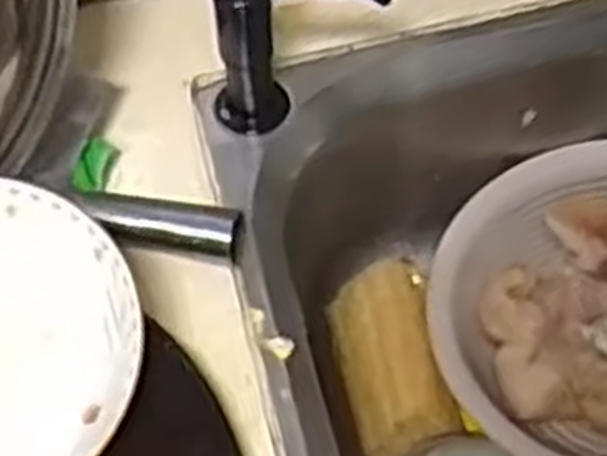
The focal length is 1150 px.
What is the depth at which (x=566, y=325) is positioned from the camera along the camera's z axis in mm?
833

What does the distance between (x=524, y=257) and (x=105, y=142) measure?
341mm

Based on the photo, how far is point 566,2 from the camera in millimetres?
792

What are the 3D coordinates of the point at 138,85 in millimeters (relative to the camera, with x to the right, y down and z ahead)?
(-106, -91, 749)

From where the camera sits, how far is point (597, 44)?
813 millimetres

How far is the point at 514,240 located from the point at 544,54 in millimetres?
143

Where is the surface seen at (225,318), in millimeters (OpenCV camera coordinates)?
(-45, 52, 654)

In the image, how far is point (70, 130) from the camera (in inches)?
27.60

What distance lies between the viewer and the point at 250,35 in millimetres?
676

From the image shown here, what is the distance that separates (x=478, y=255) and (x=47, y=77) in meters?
0.348

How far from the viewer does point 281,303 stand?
696 millimetres

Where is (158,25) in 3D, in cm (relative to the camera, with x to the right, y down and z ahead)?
(-9.7, -13.4, 77.8)

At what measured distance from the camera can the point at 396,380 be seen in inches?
30.17

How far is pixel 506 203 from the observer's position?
0.857 m

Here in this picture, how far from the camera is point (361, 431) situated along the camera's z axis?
0.787m
